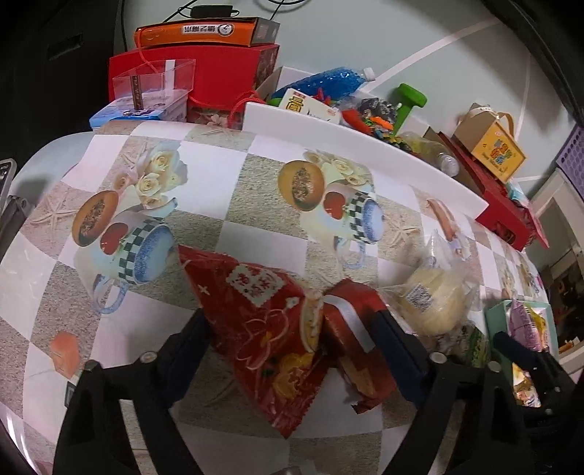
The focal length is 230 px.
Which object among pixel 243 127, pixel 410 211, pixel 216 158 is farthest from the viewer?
pixel 243 127

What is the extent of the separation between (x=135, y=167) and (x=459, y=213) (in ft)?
1.296

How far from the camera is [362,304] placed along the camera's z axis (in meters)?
0.122

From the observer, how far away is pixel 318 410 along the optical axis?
4.15 inches

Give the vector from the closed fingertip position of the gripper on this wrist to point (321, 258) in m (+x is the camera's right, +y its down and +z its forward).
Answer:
(0.022, -0.029, 0.030)

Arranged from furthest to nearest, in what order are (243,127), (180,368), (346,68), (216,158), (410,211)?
(346,68) > (243,127) > (410,211) > (216,158) > (180,368)

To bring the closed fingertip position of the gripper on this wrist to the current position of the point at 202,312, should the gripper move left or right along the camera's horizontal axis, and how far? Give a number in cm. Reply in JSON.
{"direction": "left", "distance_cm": 4.2}

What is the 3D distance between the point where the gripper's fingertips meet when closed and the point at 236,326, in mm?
51

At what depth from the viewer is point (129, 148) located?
0.494 feet

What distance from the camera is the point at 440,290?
0.414 ft

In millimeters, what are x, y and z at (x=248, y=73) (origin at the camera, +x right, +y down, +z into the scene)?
(-65, -269, 258)

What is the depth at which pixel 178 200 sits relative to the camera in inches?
5.87

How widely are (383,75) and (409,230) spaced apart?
44.4 cm

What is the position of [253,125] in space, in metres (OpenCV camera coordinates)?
(-0.043, -0.144, 0.226)

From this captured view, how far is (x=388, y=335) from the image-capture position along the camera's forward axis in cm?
8.9

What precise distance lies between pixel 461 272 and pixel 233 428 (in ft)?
0.854

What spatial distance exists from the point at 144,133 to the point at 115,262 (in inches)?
5.07

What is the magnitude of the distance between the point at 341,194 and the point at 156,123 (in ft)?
0.647

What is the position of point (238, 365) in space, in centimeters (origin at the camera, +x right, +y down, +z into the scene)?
(-1.9, 4.3, 7.4)

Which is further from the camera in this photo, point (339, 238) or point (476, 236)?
point (476, 236)

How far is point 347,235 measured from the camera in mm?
175

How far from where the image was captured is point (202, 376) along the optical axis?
0.101 metres

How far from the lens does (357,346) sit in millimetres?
109

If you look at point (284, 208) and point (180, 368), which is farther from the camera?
point (284, 208)

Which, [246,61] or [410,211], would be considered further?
[246,61]

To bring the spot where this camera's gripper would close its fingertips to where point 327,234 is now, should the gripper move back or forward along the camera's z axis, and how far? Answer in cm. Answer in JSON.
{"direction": "forward", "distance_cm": 3.9}

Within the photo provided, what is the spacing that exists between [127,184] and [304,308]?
0.554ft
